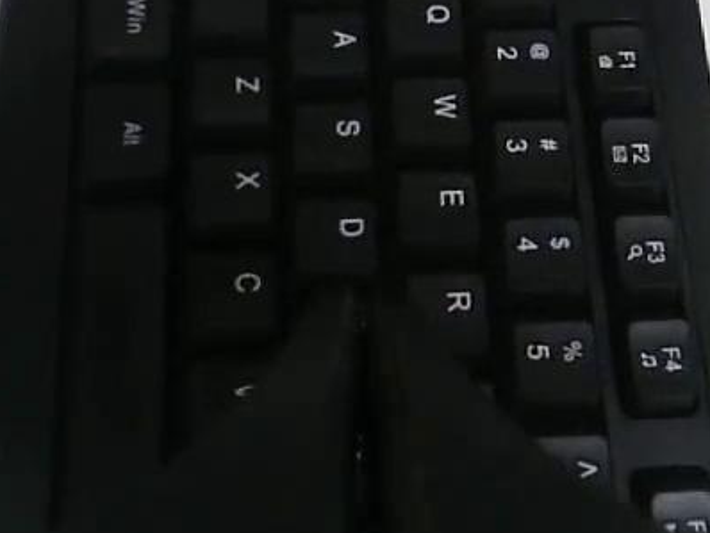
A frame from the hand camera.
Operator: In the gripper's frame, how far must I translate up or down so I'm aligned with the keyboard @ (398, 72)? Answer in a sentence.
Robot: In gripper coordinates, the vertical correction needed to align with the keyboard @ (398, 72) is 0.029 m up.
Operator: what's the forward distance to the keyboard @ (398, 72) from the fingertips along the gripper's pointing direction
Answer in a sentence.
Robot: In the pointing direction, the distance still to close between the jaws and the keyboard @ (398, 72) is 0.065 m.
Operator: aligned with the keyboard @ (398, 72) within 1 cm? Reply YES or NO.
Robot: NO
